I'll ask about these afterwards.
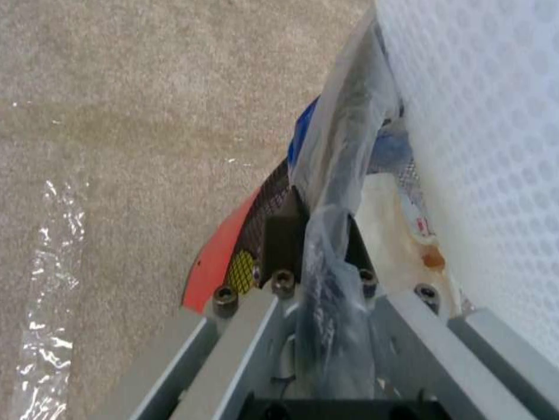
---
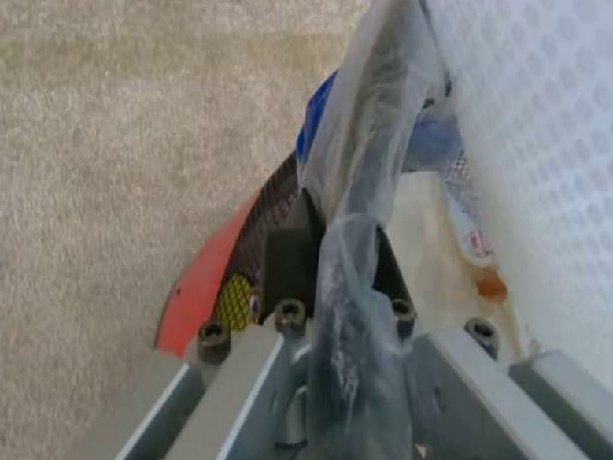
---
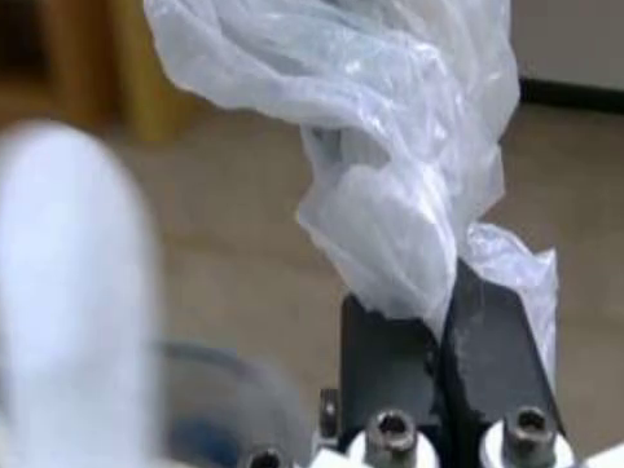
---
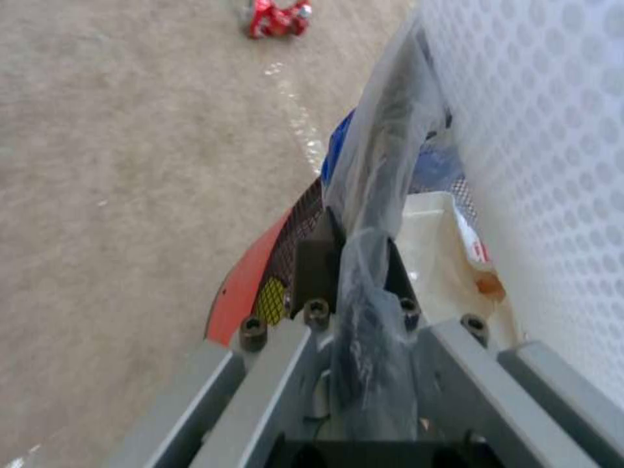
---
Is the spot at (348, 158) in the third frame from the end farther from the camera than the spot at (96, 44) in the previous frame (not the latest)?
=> Nope.
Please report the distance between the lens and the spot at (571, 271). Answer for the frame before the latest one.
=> Roughly 112.8 cm.
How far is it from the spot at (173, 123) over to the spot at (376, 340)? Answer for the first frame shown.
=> Roughly 38.4 cm.
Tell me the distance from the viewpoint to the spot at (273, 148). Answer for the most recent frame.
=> Roughly 52.1 cm.
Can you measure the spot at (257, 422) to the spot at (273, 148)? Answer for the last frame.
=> Roughly 47.9 cm.
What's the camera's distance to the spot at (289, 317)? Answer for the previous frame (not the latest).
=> Roughly 107.2 cm.
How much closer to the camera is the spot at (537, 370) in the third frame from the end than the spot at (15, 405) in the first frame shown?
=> 17.9 cm.
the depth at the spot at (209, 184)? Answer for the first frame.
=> Roughly 40.4 cm.
